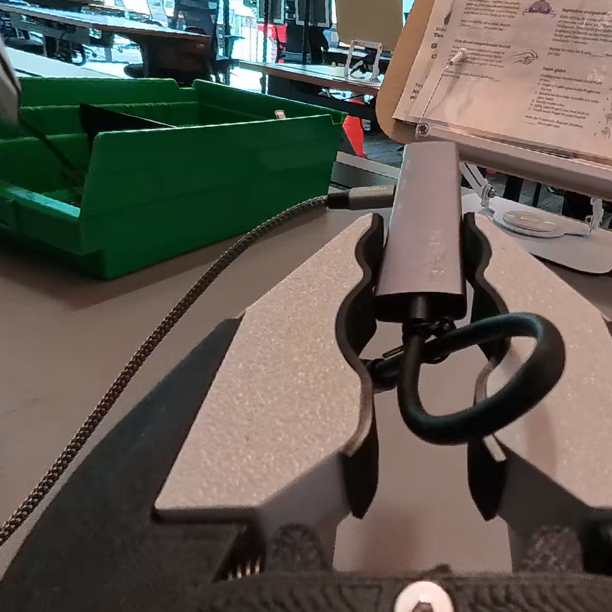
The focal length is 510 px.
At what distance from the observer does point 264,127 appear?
0.427m

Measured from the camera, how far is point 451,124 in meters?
0.452

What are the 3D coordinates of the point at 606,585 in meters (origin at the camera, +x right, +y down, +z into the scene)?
(0.031, 0.029, 0.048)

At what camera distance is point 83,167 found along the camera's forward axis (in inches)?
21.55

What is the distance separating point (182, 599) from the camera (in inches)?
2.27

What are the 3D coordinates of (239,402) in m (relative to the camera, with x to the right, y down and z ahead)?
(-0.008, 0.014, 0.083)

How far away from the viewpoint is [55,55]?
3.990 m

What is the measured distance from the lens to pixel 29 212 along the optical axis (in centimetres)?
36.8

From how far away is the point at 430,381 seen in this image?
29.1 centimetres

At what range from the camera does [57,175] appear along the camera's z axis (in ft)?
1.744

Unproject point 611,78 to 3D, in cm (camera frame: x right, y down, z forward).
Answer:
(26.9, -20.2, 37.9)

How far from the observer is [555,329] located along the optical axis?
0.077m
